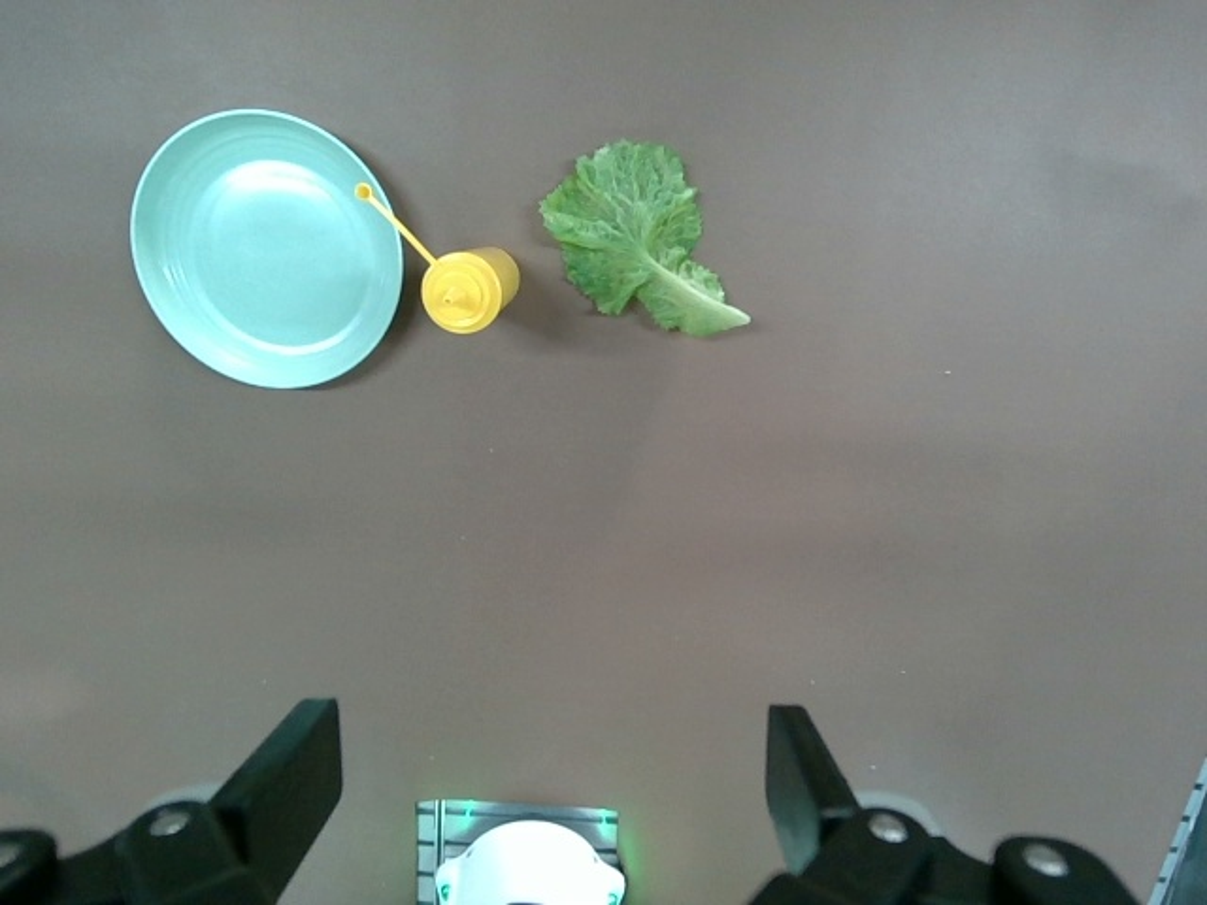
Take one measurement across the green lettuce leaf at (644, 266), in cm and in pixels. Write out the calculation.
Real size ≈ 14.1 cm
Opposite edges: (597, 152), (671, 329)
Size in the image = √((671 - 597)² + (329 - 152)²) = 192 px
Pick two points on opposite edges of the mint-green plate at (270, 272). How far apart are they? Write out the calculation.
Real size ≈ 19.9 cm
Opposite edges: (220, 113), (310, 383)
Size in the image = √((310 - 220)² + (383 - 113)²) = 285 px
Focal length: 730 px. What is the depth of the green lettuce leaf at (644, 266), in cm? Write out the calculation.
Depth = focal length · real size / size in the image = 730 · 14.1 / 192 = 53.6 cm
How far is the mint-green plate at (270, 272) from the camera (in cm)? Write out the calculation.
Depth = focal length · real size / size in the image = 730 · 19.9 / 285 = 51.0 cm
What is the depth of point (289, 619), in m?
0.65
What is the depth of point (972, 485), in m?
0.62
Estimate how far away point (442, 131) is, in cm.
53.7
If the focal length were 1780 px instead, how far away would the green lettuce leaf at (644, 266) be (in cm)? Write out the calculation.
Depth = focal length · real size / size in the image = 1780 · 14.1 / 192 = 130.7 cm
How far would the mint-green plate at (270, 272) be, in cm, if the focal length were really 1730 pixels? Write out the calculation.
Depth = focal length · real size / size in the image = 1730 · 19.9 / 285 = 120.8 cm
